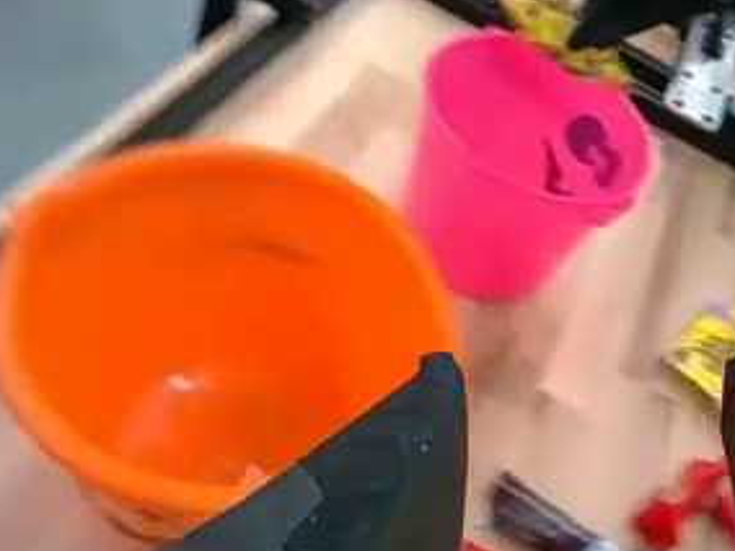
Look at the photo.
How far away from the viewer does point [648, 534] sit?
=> 45.3 cm
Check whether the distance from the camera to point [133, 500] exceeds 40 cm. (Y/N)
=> N
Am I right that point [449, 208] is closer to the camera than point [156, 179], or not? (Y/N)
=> N
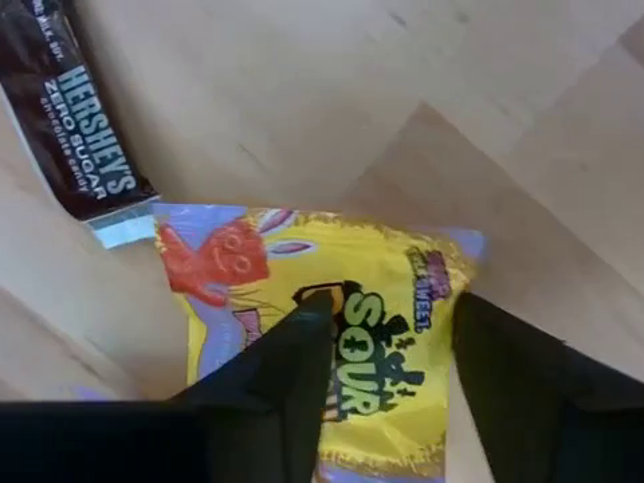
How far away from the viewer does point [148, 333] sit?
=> 11.7 cm
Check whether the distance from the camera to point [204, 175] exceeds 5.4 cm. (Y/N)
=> Y
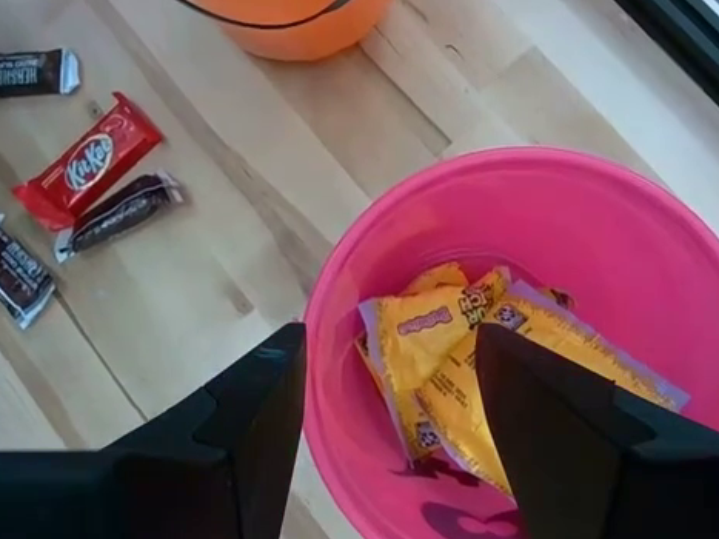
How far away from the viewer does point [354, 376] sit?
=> 22.7 cm
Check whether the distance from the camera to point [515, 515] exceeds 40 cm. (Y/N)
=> N
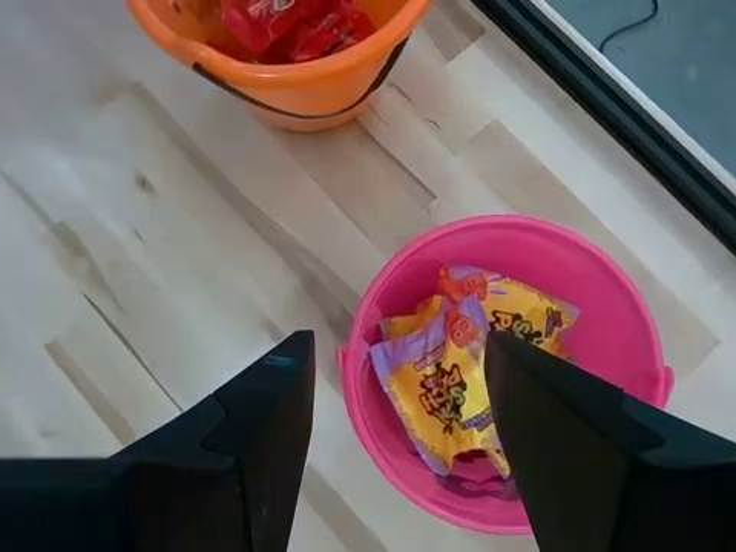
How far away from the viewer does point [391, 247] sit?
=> 35.5 cm
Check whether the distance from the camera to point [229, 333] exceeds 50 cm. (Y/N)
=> N
